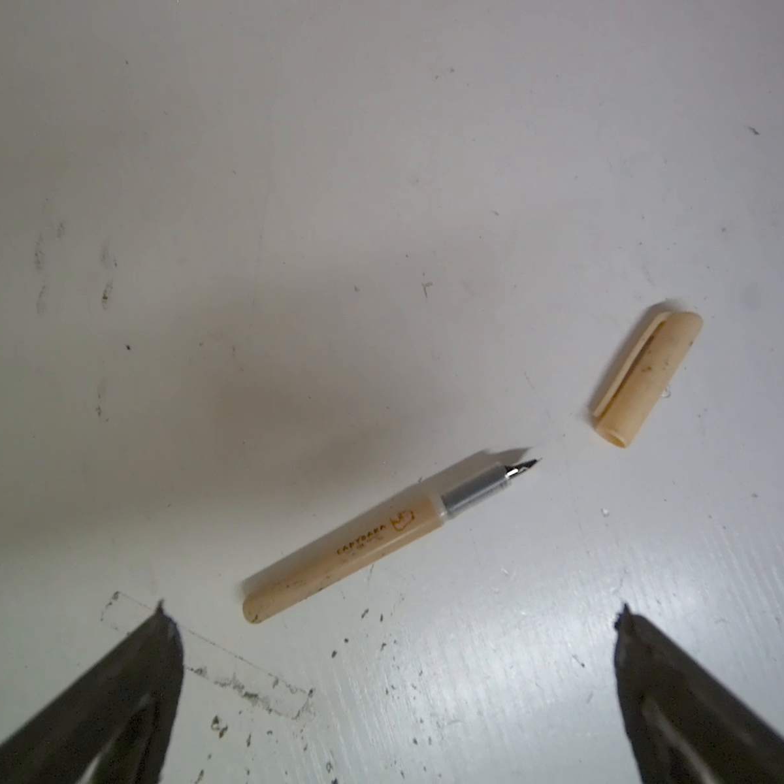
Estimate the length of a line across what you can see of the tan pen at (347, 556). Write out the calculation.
True span ≈ 12.3 cm
Edge pixels: (243, 613), (528, 460)
Apparent span = √((528 - 243)² + (613 - 460)²) = 323 px
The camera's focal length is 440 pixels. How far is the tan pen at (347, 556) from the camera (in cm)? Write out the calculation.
Distance from the camera = focal length · true span / apparent span = 440 · 12.3 / 323 = 16.8 cm
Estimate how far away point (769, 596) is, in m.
0.179
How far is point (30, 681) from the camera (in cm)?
16.4
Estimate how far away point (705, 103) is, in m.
0.190
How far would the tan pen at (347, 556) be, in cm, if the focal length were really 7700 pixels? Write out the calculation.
Distance from the camera = focal length · true span / apparent span = 7700 · 12.3 / 323 = 293.2 cm
